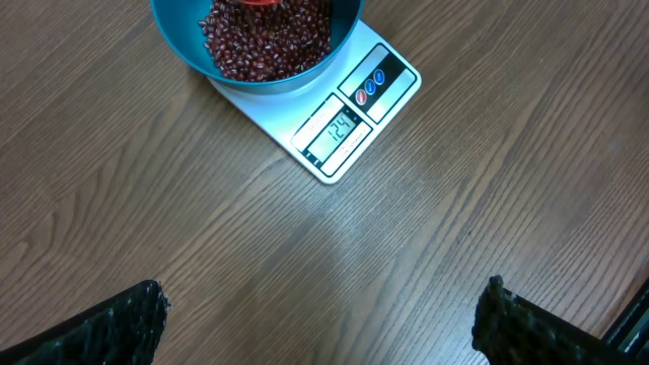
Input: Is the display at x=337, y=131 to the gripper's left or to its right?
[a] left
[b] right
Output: [b] right
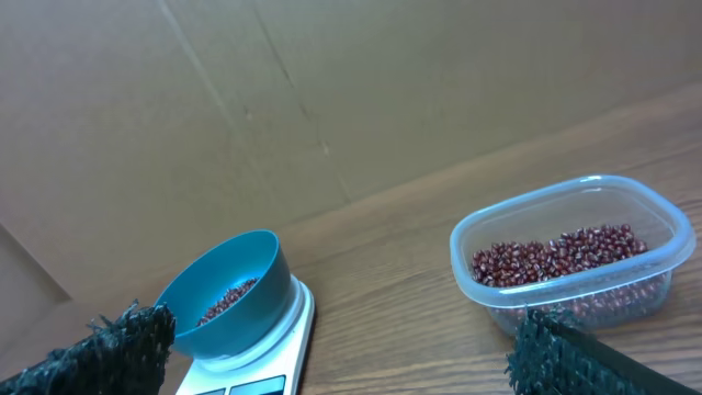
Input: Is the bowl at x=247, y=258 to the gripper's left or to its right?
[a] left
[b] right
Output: [a] left
